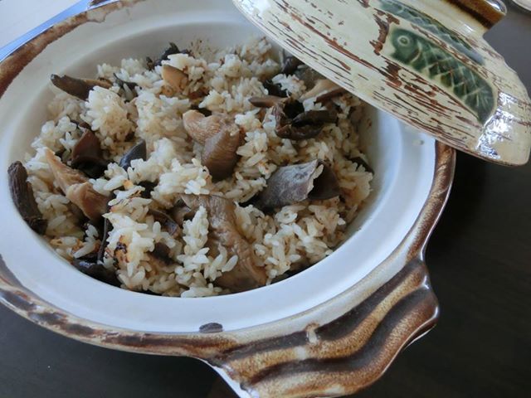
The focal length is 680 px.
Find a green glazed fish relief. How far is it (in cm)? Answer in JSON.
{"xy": [444, 70], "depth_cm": 29.3}
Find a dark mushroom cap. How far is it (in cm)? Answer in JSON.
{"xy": [299, 185], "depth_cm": 32.5}
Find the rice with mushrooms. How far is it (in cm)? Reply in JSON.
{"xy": [191, 176], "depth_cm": 33.2}
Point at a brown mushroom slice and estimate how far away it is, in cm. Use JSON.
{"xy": [230, 242], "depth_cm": 31.9}
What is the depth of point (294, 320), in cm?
27.0
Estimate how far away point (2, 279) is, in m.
0.29
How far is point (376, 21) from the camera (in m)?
0.29
